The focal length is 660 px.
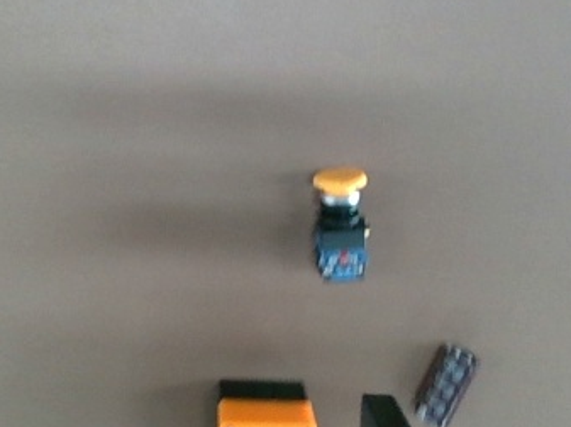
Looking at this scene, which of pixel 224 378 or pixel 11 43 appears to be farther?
pixel 224 378

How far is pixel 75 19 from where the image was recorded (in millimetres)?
450

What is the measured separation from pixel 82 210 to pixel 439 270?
0.284 m

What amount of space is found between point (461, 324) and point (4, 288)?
1.208 feet

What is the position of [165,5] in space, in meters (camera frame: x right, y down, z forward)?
(-0.086, -0.148, 0.454)

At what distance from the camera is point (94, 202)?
0.491 m

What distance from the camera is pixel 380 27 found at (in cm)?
47.6

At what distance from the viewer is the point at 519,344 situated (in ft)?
1.849

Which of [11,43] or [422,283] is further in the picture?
[422,283]

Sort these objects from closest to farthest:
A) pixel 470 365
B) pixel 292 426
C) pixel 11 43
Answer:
pixel 11 43
pixel 292 426
pixel 470 365

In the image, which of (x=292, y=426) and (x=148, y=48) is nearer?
(x=148, y=48)

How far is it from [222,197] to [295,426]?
0.178 meters

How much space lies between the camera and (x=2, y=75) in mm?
456

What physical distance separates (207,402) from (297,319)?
10.4 cm

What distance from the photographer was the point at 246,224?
1.673ft

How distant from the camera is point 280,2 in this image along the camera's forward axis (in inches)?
18.21

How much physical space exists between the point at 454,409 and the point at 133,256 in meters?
0.284

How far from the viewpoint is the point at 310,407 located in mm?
526

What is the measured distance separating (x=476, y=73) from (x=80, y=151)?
0.300 m

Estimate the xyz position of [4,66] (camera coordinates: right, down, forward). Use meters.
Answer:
(-0.205, -0.107, 0.454)

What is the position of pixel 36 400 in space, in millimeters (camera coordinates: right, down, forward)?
(-207, 156, 535)

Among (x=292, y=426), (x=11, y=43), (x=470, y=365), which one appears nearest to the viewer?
(x=11, y=43)

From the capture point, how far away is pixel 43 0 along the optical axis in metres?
0.444
